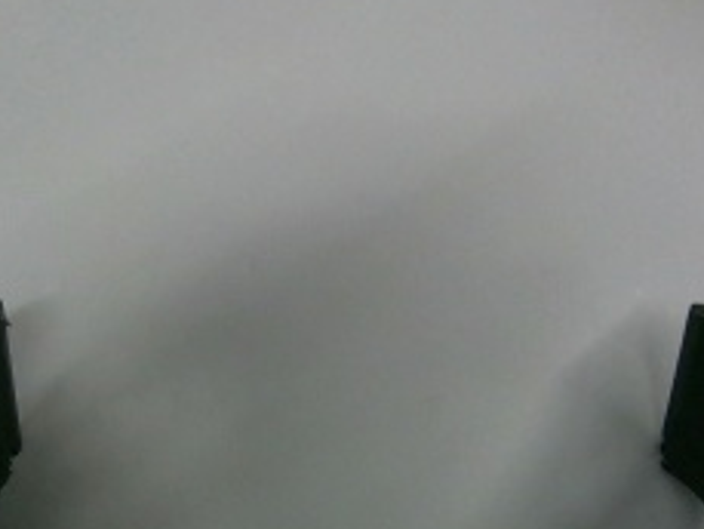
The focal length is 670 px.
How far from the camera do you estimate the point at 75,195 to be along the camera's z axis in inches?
4.73

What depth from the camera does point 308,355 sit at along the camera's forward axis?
114 mm

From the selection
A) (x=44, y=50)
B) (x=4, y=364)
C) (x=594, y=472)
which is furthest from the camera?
(x=44, y=50)

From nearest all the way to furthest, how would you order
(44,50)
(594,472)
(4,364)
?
(4,364)
(594,472)
(44,50)

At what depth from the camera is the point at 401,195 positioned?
0.417ft

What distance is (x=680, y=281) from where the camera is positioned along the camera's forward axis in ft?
0.373

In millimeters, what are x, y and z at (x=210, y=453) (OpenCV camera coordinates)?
(-23, 31, 106)

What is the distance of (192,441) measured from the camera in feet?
0.348

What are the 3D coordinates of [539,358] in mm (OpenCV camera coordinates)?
(32, 16, 118)

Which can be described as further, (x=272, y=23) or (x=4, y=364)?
(x=272, y=23)

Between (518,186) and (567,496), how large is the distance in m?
0.056

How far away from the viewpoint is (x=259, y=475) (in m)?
0.105

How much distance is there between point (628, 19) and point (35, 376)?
137mm

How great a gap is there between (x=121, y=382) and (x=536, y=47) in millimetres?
106

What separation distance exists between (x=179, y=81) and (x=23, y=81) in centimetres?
3.2

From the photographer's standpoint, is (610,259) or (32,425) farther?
(610,259)

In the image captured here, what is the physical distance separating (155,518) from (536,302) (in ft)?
0.243

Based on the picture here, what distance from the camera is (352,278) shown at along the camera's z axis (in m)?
0.120

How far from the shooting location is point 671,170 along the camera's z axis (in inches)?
5.33

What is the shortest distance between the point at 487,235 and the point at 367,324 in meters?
0.028

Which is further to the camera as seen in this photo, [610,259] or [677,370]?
[610,259]

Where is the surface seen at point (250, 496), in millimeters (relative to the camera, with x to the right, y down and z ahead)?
(-16, 37, 104)

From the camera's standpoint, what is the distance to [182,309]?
0.114 meters
